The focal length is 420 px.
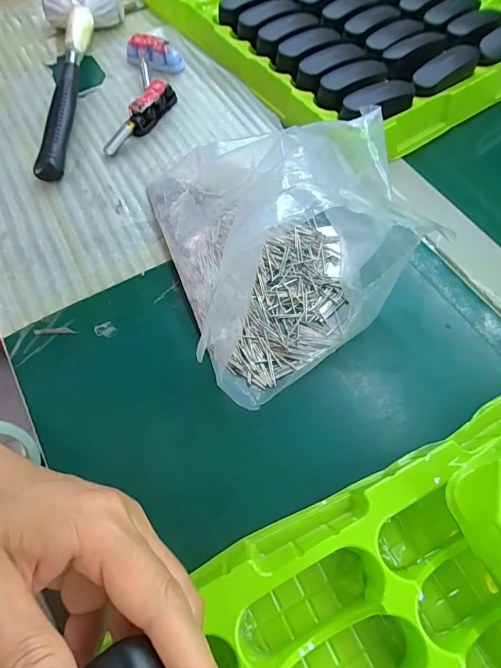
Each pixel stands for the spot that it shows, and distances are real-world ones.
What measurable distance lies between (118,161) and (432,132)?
0.872 ft

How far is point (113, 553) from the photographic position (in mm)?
142

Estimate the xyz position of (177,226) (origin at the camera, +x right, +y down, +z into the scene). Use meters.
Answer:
(-0.053, -0.078, 0.303)

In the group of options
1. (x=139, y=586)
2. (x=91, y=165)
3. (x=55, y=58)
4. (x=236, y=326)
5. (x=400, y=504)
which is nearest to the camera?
(x=139, y=586)

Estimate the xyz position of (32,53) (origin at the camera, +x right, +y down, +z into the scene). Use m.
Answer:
(-0.216, -0.278, 0.413)

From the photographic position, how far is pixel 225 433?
0.25 metres

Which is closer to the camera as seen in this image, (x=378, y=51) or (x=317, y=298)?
(x=317, y=298)

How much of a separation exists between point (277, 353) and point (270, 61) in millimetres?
267

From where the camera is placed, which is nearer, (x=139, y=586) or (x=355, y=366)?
(x=139, y=586)

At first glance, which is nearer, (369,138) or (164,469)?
(164,469)

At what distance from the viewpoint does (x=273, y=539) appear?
21.7cm

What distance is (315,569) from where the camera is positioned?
0.21 meters

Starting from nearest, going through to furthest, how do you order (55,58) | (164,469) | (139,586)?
1. (139,586)
2. (164,469)
3. (55,58)

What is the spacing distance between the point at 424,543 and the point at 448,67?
0.35 metres

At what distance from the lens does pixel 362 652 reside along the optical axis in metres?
0.20

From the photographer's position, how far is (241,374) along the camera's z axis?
0.860 feet

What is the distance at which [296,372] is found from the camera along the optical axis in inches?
10.15

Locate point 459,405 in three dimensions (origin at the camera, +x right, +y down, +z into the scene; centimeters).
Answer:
(12.7, 4.3, 25.4)

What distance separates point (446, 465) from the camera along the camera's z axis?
0.685 feet

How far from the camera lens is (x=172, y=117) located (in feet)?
1.22

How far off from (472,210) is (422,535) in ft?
0.80

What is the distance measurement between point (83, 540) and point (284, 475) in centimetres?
13.1

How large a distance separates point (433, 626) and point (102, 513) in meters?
0.17
